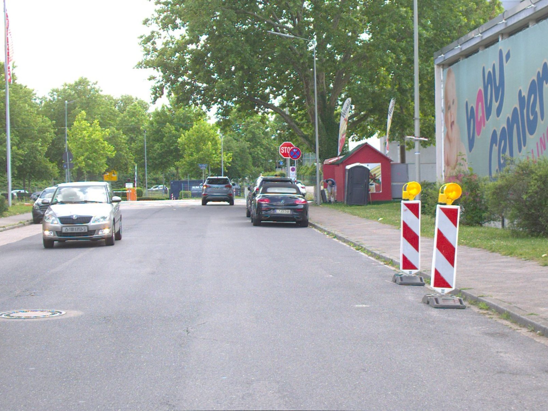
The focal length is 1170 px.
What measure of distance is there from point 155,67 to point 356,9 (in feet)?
50.3

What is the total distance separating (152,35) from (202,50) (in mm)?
7519

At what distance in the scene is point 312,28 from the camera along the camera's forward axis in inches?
2381

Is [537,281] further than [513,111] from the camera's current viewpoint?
No

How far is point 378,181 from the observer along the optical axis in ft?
197

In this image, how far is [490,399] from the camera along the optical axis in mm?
8387

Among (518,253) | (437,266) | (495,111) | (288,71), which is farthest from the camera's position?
(288,71)

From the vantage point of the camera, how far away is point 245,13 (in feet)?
194

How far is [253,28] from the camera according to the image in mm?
60139

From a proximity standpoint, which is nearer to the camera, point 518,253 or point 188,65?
point 518,253

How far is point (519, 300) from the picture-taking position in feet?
46.7

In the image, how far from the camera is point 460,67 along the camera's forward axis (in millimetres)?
52888

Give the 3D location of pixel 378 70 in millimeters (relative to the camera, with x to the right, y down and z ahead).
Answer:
(5316, -6830, 59618)

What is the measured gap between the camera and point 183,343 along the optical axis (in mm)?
10857

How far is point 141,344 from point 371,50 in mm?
49660

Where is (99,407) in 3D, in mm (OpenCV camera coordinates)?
(-1183, 1359, 7965)

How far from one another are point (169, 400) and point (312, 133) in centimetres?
6008

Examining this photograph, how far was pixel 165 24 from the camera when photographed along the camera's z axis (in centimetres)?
7046

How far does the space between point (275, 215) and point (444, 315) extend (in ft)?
77.3

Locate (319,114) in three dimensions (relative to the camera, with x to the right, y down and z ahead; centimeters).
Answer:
(255, -507, 6573)

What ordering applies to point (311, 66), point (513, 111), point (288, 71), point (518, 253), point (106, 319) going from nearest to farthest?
point (106, 319) < point (518, 253) < point (513, 111) < point (311, 66) < point (288, 71)

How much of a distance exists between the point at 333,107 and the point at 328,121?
155cm

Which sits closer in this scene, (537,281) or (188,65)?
(537,281)
